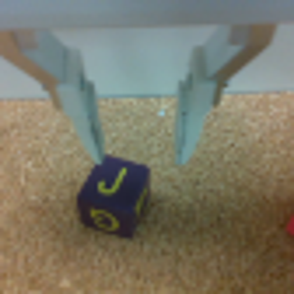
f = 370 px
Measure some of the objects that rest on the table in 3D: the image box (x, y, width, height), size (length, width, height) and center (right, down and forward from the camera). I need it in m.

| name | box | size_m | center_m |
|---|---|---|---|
| purple letter cube | [77, 154, 73, 84] | [0.037, 0.035, 0.035] | [-0.019, 0.033, 0.234] |

